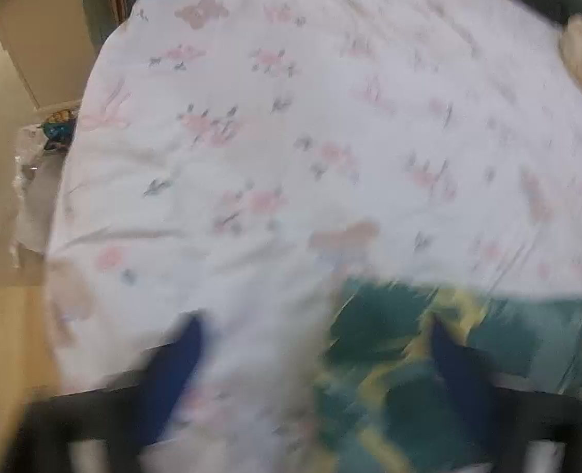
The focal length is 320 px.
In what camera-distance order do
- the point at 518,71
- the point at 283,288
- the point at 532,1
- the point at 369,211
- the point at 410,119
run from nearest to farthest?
1. the point at 283,288
2. the point at 369,211
3. the point at 410,119
4. the point at 518,71
5. the point at 532,1

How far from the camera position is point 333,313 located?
0.645 ft

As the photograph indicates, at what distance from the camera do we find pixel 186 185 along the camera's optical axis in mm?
218

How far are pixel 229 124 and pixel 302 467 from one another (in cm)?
25.2

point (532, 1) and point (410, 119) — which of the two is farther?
point (532, 1)

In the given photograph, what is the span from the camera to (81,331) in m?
0.17

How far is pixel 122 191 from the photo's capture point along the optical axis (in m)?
0.21

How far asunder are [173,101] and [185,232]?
12.4 centimetres

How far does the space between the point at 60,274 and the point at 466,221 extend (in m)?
0.32

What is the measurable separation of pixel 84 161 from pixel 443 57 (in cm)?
44.2

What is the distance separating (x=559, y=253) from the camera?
255mm

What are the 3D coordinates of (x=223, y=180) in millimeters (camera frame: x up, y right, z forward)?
(40, -49, 225)

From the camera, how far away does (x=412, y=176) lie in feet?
0.84

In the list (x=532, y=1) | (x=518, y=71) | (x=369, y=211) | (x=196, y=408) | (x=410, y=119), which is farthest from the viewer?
(x=532, y=1)

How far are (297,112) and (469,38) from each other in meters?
0.41

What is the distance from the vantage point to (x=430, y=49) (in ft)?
1.17

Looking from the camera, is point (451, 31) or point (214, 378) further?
point (451, 31)

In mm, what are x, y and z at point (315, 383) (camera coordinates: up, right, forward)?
(-89, 13, 179)

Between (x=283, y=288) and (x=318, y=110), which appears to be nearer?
(x=283, y=288)

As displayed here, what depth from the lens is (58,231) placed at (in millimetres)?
190

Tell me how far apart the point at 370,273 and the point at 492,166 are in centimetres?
19.6

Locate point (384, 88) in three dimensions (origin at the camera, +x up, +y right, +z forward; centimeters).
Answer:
(15.4, 9.6, 29.6)

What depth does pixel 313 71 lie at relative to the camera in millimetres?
287
